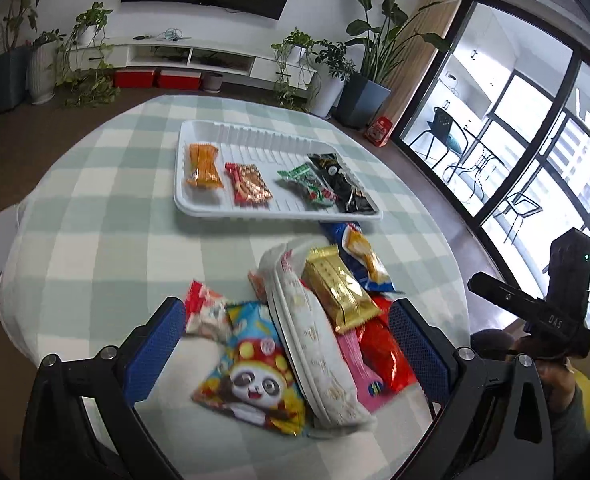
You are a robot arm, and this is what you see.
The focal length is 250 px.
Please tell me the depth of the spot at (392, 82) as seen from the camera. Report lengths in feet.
~7 feet
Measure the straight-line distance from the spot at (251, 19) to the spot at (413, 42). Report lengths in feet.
~5 feet
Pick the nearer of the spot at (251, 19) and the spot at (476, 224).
the spot at (251, 19)
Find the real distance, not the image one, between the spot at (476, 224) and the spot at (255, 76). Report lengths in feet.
~8 feet
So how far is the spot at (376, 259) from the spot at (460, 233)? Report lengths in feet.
~7 feet
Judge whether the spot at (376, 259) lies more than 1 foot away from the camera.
no
